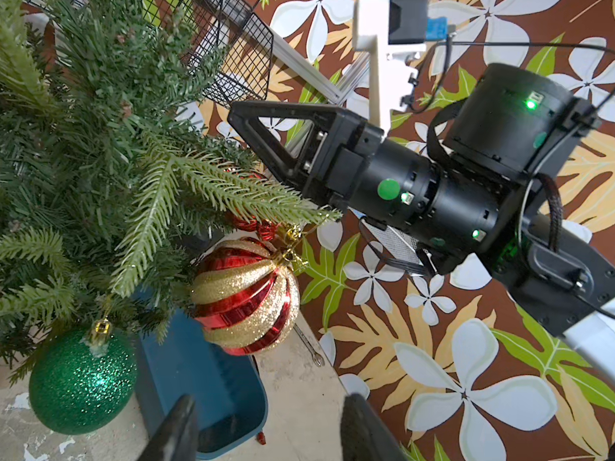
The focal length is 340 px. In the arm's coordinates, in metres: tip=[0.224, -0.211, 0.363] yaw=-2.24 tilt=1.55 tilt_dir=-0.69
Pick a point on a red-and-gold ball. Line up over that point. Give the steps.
Red-and-gold ball: pixel (244, 285)
Spot straight below the gripper: below the picture
Error right in the picture ≈ 0.017 m
Error up in the picture ≈ 0.115 m
Picture right, in the arm's axes = (cos(yaw), sin(yaw)) = (cos(-2.24), sin(-2.24)) = (-0.620, -0.784)
Picture up, in the arm's axes = (-sin(yaw), cos(yaw)) = (0.784, -0.620)
Move = error right × picture right + error up × picture up = 0.017 × (-0.620, -0.784) + 0.115 × (0.784, -0.620) = (0.080, -0.085) m
New position = tip + move = (0.224, -0.211) + (0.080, -0.085) = (0.304, -0.296) m
Distance to move = √(0.080² + (-0.085)²) = 0.117 m
Lined up before moving (within 0.02 m)? 0.117 ≥ 0.02, so no
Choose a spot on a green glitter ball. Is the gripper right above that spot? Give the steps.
Green glitter ball: pixel (81, 385)
Spot straight below the gripper: below the picture
Error right in the picture ≈ -0.036 m
Error up in the picture ≈ 0.061 m
Picture right, in the arm's axes = (cos(yaw), sin(yaw)) = (cos(-2.24), sin(-2.24)) = (-0.620, -0.784)
Picture up, in the arm's axes = (-sin(yaw), cos(yaw)) = (0.784, -0.620)
Move = error right × picture right + error up × picture up = -0.036 × (-0.620, -0.784) + 0.061 × (0.784, -0.620) = (0.070, -0.010) m
New position = tip + move = (0.224, -0.211) + (0.070, -0.010) = (0.294, -0.221) m
Distance to move = √(0.070² + (-0.010)²) = 0.071 m
Lined up (within 0.02 m)? 0.071 ≥ 0.02, so no
